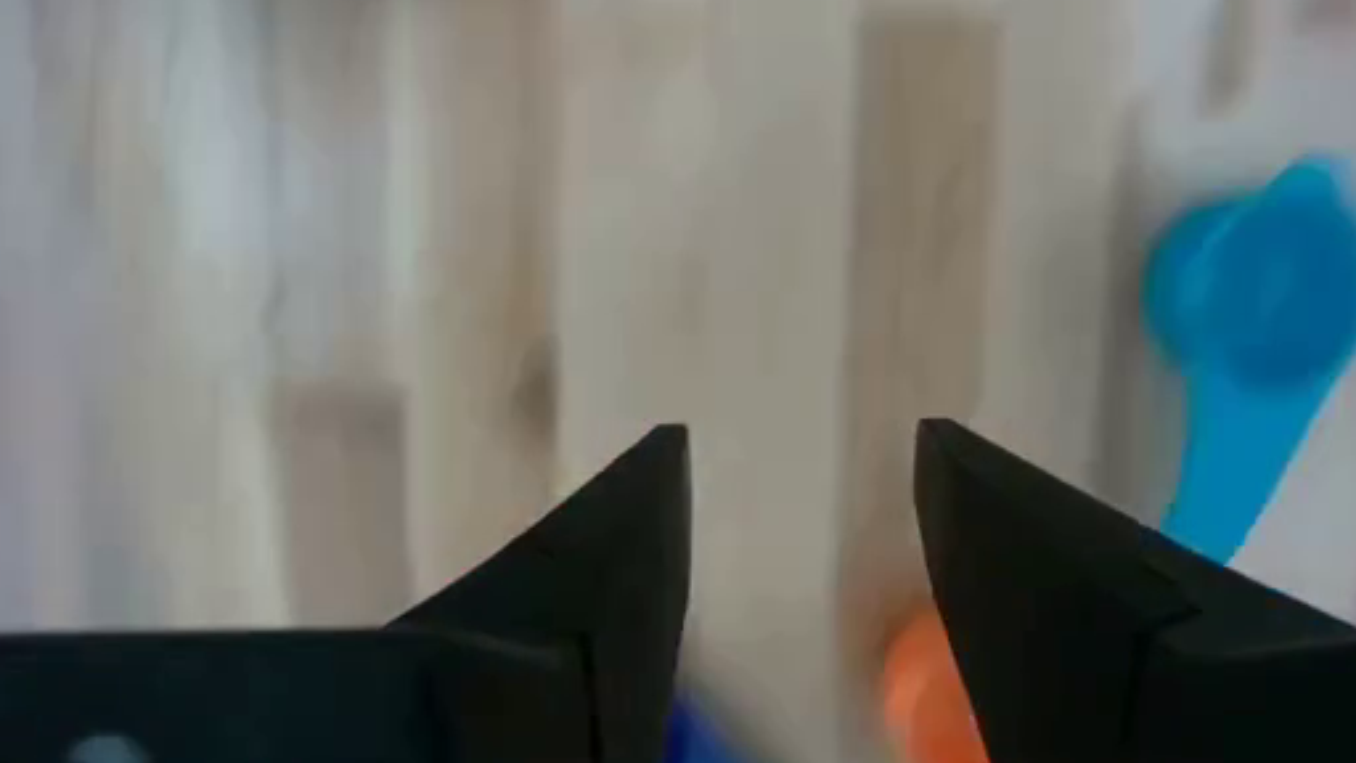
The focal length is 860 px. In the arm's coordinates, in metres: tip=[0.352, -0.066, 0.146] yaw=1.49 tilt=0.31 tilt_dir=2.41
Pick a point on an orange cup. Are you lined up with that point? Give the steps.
Orange cup: pixel (920, 687)
Spot straight below the gripper: (663, 322)
Gap right in the picture ≈ 0.073 m
Gap up in the picture ≈ -0.108 m
Picture right, in the arm's axes = (cos(yaw), sin(yaw)) = (cos(1.49), sin(1.49)) = (0.081, 0.997)
Picture up, in the arm's axes = (-sin(yaw), cos(yaw)) = (-0.997, 0.081)
Move = gap right × picture right + gap up × picture up = 0.073 × (0.081, 0.997) + (-0.108) × (-0.997, 0.081) = (0.114, 0.064) m
Target = tip + move = (0.352, -0.066) + (0.114, 0.064) = (0.466, -0.002) m
Distance to move = √(0.114² + 0.064²) = 0.131 m
Lined up (within 0.02 m)? 0.131 ≥ 0.02, so no
